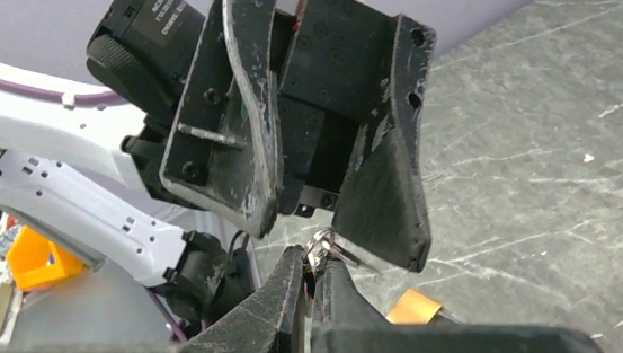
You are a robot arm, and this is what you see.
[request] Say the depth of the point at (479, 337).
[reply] 0.033 m
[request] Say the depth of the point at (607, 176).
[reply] 0.528 m
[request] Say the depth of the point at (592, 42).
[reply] 0.669 m
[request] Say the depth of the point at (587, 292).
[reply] 0.460 m
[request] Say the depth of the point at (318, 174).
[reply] 0.230 m
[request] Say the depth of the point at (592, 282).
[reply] 0.464 m
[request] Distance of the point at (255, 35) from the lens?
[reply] 0.182 m
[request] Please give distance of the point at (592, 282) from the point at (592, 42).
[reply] 0.374 m
